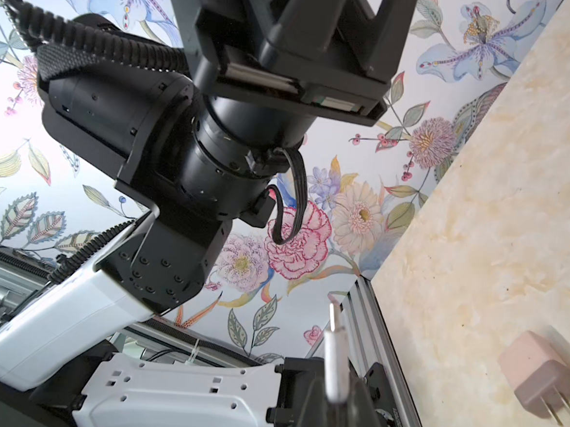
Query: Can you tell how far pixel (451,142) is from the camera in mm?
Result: Roughly 569 millimeters.
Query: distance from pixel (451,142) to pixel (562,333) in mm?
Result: Approximately 407 millimeters.
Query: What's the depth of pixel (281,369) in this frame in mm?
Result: 348 millimeters, roughly.
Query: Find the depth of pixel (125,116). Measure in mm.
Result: The camera is 177 millimeters from pixel (125,116).
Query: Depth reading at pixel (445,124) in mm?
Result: It's roughly 562 millimeters from the lens.
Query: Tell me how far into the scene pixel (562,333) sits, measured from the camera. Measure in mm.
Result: Depth: 236 millimeters.
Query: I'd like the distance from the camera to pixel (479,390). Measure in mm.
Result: Around 286 millimeters.
